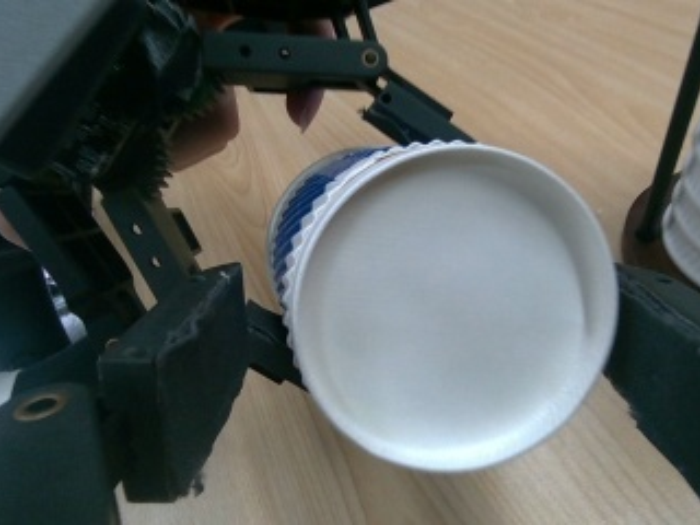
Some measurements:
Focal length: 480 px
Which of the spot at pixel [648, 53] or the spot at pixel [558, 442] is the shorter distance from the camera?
the spot at pixel [558, 442]

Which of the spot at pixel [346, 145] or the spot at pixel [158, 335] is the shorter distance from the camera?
the spot at pixel [158, 335]

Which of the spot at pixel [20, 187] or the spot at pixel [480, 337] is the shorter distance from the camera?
the spot at pixel [480, 337]

